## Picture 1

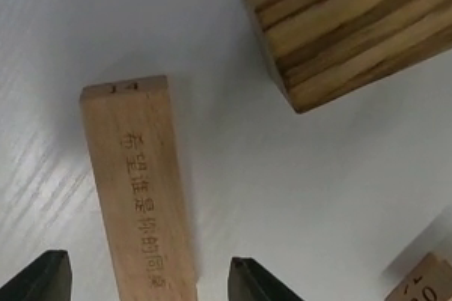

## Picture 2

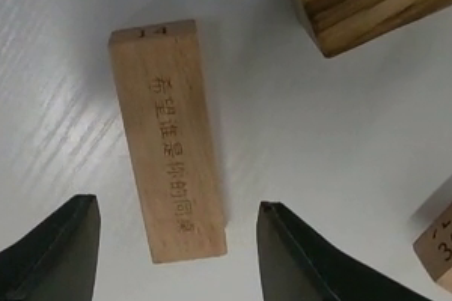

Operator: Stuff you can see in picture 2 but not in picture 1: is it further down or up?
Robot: down
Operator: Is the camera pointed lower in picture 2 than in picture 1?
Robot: yes
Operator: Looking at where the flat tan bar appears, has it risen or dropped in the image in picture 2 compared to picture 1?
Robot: risen
